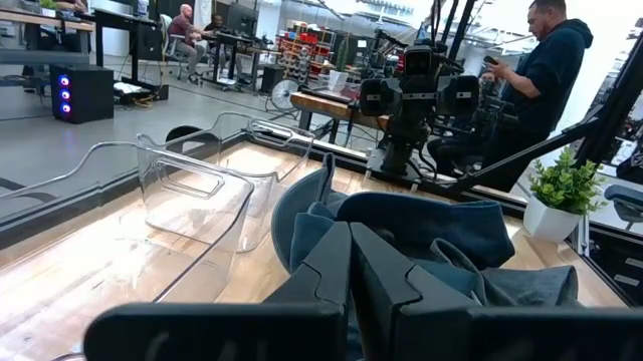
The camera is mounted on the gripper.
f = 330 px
camera range to pixel [406, 151] = 75.0cm
pixel [79, 197] camera range = 41.6cm
pixel [106, 99] depth value = 286.3cm
lens-to-pixel [171, 250] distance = 36.6cm
distance from camera to pixel [285, 321] = 3.5cm
pixel [308, 20] depth value = 427.5cm
pixel [156, 208] camera depth = 42.6cm
